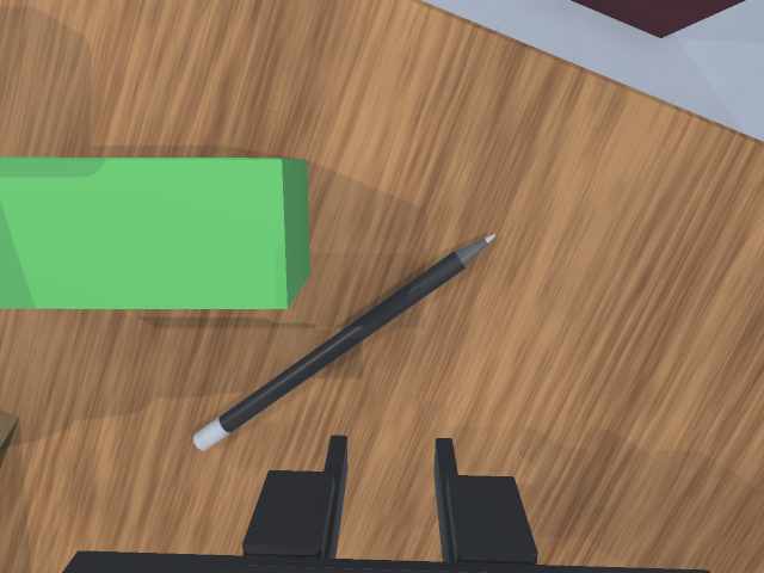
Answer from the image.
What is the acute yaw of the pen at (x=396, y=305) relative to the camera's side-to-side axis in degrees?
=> around 36°
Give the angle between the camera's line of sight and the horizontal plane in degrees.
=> around 77°
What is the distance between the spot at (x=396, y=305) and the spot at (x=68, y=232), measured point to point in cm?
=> around 11cm
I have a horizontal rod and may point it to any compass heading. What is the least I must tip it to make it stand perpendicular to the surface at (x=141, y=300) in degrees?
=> around 90°
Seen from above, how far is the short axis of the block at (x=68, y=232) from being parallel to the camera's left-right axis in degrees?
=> around 90°
